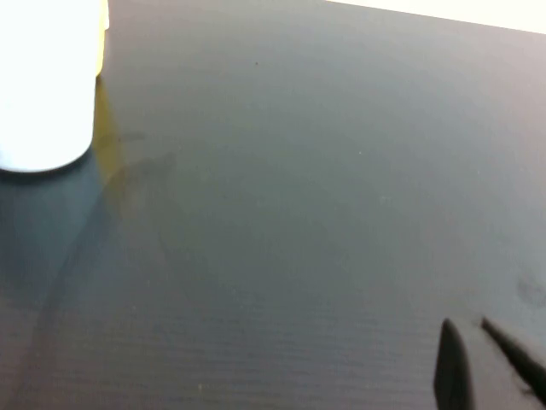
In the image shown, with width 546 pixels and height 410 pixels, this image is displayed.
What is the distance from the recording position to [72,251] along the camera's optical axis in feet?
0.647

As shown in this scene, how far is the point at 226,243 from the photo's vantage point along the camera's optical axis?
21.3 cm

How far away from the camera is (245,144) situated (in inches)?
10.60

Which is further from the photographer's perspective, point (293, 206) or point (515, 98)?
point (515, 98)

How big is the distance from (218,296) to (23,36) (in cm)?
11.5

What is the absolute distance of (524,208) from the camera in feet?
0.852

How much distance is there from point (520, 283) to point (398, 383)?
0.082m

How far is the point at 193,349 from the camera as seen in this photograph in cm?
17.3

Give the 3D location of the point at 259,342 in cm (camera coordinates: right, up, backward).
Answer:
(-0.2, -4.5, -17.8)

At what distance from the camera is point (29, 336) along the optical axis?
167mm

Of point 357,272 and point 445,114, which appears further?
point 445,114

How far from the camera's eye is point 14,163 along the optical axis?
0.219 metres

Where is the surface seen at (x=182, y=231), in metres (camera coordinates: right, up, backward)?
(-0.034, -0.009, -0.214)

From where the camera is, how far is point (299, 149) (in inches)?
10.73

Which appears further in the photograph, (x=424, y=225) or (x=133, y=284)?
(x=424, y=225)

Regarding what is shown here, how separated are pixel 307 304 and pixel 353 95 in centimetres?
17.6

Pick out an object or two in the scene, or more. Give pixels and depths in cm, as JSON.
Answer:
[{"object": "pale cup", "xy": [47, 81], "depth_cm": 19.9}]

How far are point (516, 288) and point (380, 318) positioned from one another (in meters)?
0.066
